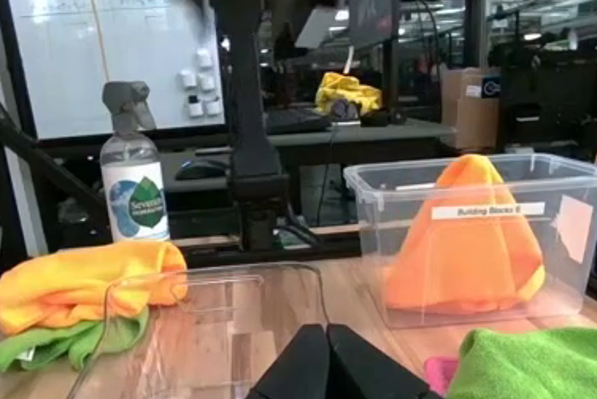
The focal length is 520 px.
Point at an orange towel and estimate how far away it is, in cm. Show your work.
Location: (467, 267)
Edge pixels: (464, 156), (464, 312)
Size in the image = 312 - 156 = 156 px
Physical size ≈ 15.7 cm
Distance = focal length × physical size / size in the image = 520 × 15.7 / 156 = 52.3 cm
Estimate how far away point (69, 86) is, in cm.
338.0
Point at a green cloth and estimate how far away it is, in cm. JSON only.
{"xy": [573, 390], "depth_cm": 35.0}
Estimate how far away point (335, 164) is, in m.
1.132
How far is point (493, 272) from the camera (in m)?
0.512
